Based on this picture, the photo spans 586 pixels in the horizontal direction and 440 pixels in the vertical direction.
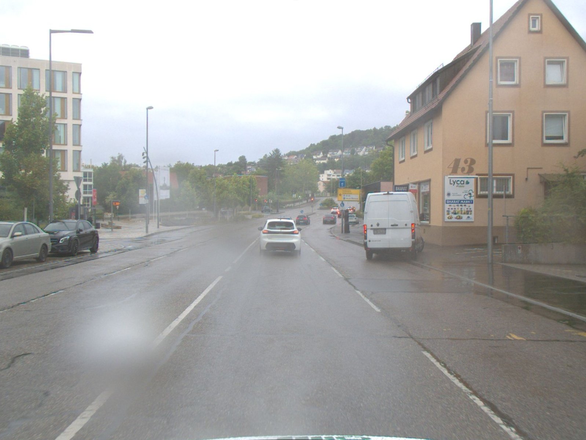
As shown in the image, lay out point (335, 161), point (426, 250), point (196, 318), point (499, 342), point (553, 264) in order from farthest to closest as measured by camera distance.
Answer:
1. point (335, 161)
2. point (426, 250)
3. point (553, 264)
4. point (196, 318)
5. point (499, 342)

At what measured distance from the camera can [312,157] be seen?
59.0m

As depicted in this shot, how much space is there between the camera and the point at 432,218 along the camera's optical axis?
32.4 meters

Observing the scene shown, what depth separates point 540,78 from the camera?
30.3 m

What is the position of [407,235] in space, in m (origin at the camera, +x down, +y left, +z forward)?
(0.54, -4.26, 22.07)

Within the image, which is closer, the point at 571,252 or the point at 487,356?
the point at 487,356

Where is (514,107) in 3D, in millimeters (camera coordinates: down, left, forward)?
(-5512, -11364, 30311)

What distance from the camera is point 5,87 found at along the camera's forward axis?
7491 centimetres

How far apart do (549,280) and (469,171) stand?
9802 millimetres

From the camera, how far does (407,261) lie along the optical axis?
2137 cm

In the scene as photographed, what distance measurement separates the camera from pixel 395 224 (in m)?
22.2

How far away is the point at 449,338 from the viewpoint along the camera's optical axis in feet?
25.3

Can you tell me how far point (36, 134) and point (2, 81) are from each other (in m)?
48.8

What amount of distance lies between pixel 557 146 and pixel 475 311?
23.5m

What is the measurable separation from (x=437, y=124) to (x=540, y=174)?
5.72 m

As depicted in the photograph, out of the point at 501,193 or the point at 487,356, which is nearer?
the point at 487,356

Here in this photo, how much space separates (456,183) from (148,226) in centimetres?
3114

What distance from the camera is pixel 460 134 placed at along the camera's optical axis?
99.3 feet

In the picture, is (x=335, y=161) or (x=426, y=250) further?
(x=335, y=161)

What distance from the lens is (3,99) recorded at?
73.9 meters

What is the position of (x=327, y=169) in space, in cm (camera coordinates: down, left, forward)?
(-483, -347, 5917)

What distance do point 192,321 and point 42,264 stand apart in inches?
542

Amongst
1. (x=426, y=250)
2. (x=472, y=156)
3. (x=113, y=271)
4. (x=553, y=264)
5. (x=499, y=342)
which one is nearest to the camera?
(x=499, y=342)
